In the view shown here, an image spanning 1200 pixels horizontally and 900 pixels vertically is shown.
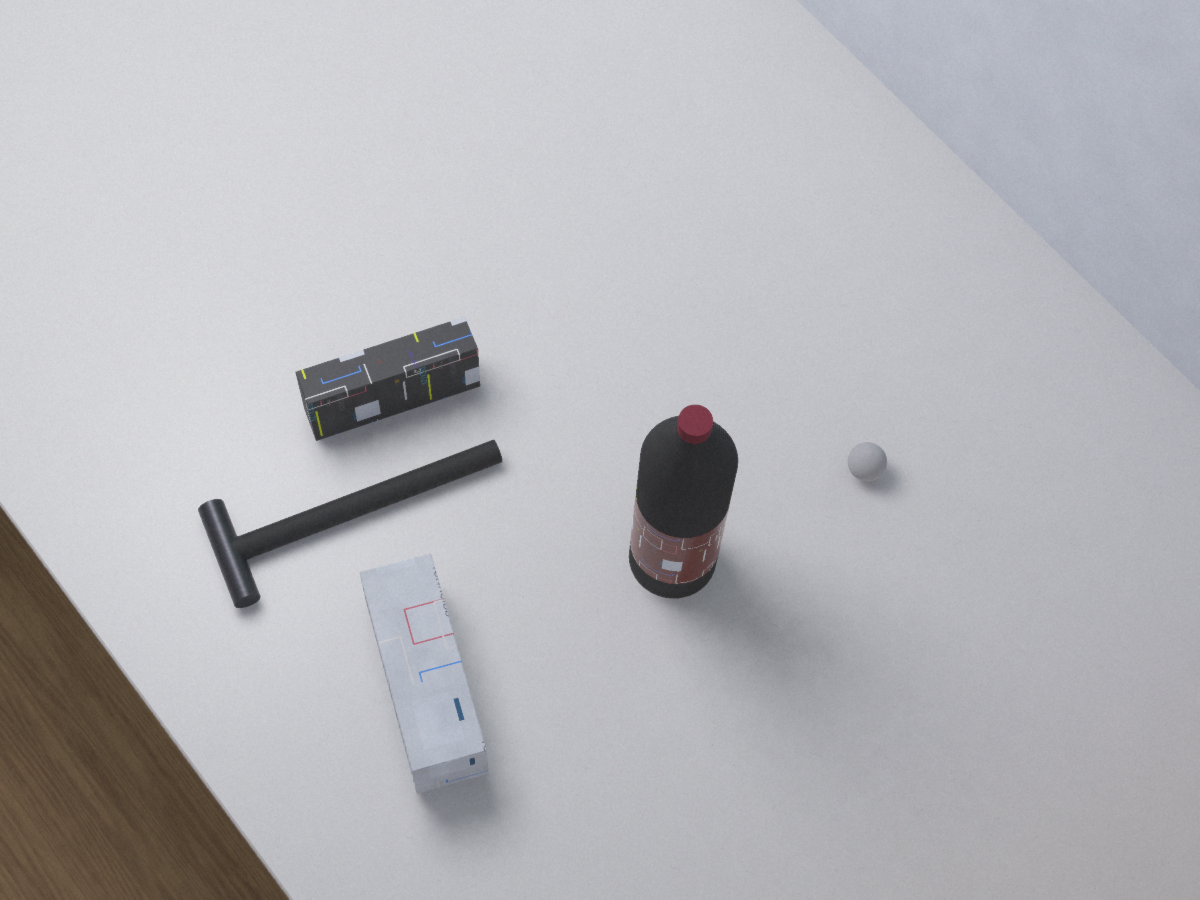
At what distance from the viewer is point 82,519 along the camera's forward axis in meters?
1.941

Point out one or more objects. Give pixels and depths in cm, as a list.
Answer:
- hammer [326, 516]: 192.4 cm
- bottle [681, 503]: 171.4 cm

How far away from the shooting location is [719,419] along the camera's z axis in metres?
2.010

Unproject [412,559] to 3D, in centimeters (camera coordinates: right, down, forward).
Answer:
(-17.8, 10.4, 185.1)

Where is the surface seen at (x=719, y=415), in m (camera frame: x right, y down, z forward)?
(0.124, -0.036, 2.012)

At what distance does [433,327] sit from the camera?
1.951m

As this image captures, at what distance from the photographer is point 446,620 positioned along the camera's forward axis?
1826 mm

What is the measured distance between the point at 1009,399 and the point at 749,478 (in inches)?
11.45

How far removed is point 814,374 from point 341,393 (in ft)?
1.622

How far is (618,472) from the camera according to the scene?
1981mm

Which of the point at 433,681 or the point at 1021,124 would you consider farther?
the point at 1021,124

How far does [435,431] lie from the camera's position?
1.994 m

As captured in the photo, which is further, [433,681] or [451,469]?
[451,469]

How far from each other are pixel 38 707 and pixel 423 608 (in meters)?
1.124

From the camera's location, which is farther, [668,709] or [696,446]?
[668,709]

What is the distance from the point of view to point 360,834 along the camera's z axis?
5.952 ft

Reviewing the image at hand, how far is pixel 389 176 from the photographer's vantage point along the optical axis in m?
2.125

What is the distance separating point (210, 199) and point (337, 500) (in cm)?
39.8
